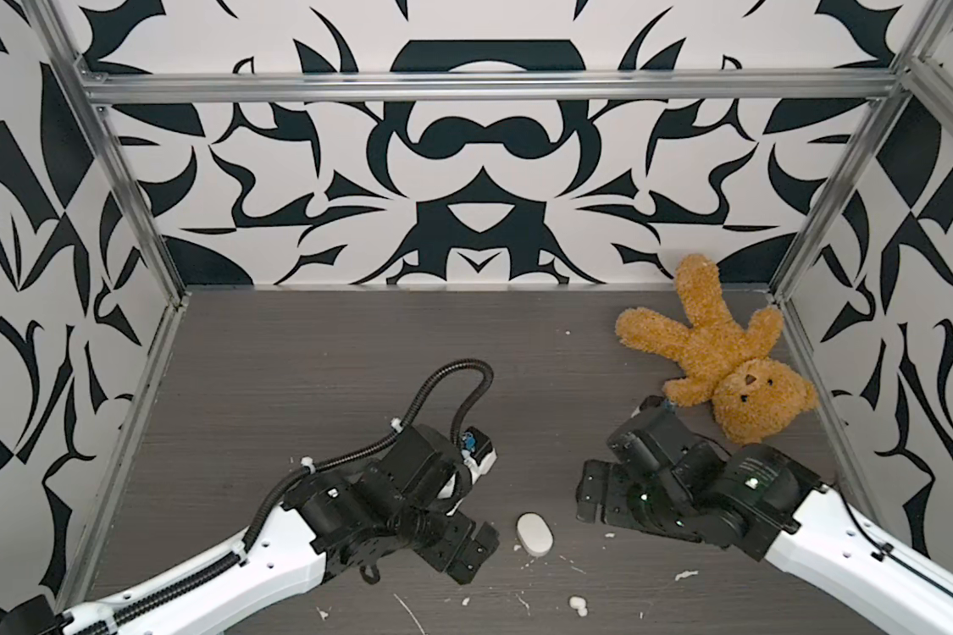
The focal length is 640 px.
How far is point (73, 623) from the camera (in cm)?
42.6
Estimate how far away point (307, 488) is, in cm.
55.3
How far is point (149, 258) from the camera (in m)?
1.19
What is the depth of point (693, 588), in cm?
88.4
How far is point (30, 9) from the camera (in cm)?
85.3
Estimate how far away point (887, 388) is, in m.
1.00
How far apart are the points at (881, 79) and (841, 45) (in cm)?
8.8
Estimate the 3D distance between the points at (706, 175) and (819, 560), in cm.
80.0
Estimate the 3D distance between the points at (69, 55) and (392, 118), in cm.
46.3
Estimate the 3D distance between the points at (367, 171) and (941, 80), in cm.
84.1
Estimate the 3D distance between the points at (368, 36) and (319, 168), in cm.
24.2
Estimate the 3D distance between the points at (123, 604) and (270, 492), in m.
0.13
